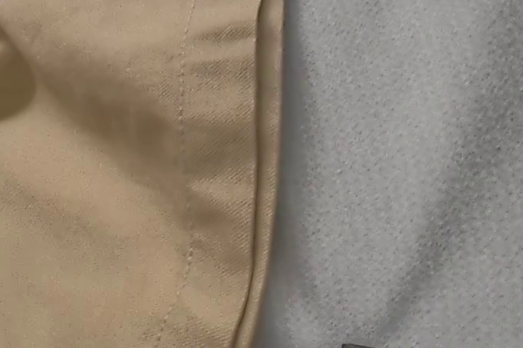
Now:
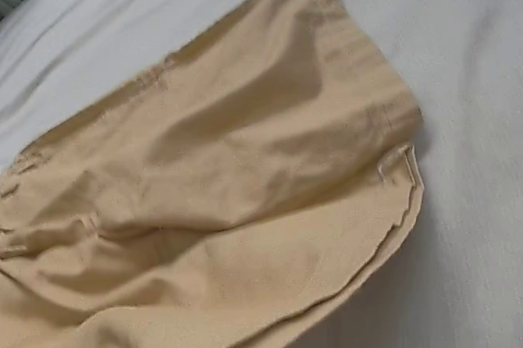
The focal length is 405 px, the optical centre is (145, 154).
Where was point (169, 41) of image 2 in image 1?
out of view
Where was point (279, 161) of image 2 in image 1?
out of view
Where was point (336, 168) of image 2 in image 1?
out of view
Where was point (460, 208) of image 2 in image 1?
out of view
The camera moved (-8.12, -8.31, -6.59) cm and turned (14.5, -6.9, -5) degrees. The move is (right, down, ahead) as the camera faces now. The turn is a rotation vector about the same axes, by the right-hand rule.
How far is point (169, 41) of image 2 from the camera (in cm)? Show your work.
In image 1: out of view, so can't triangulate
Estimated depth ≈ 49.7 cm
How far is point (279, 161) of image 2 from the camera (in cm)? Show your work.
In image 1: out of view, so can't triangulate
Estimated depth ≈ 25.1 cm
